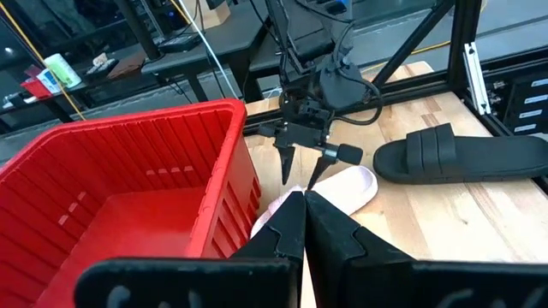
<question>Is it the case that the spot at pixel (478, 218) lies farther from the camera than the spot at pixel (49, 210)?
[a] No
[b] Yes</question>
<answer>a</answer>
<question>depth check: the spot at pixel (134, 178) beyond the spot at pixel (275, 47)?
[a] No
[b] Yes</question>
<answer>a</answer>
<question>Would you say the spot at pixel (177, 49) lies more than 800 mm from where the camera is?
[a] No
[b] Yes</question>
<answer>b</answer>
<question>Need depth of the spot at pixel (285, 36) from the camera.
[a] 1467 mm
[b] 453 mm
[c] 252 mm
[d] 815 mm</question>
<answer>b</answer>
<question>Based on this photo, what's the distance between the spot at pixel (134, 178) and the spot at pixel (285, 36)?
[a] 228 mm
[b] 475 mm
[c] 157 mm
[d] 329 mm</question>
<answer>b</answer>
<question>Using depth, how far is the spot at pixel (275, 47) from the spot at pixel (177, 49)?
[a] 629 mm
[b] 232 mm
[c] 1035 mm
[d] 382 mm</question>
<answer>d</answer>
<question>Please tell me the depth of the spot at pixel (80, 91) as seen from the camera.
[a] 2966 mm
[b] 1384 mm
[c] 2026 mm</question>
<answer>c</answer>
